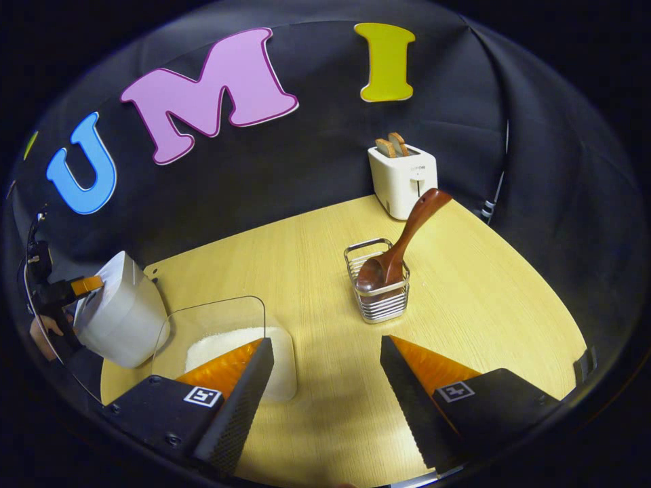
| the point at column 171, row 284 to the cream-white two-slot toaster near column 403, row 177 straight line (cm) | 71.6 |
| further back: the point at column 203, row 300 or the point at column 479, row 332 | point at column 203, row 300 |
| nearer of the point at column 171, row 284 and the cream-white two-slot toaster near column 403, row 177 | cream-white two-slot toaster near column 403, row 177 |
